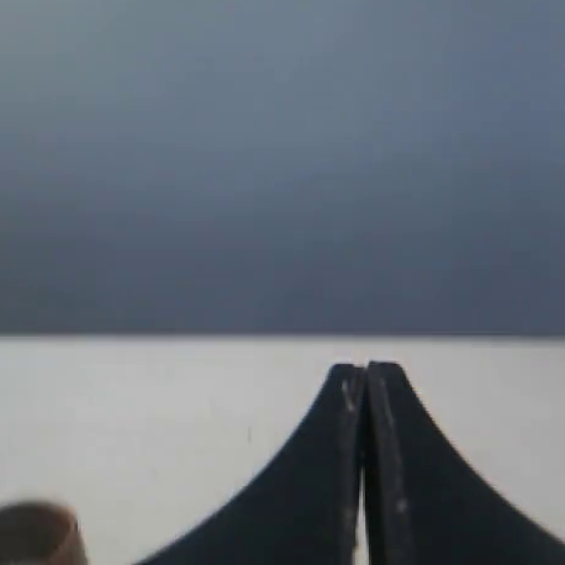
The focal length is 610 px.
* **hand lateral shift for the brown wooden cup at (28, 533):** Left by 7.5 inches
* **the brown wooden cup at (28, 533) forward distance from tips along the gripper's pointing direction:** 6.6 inches
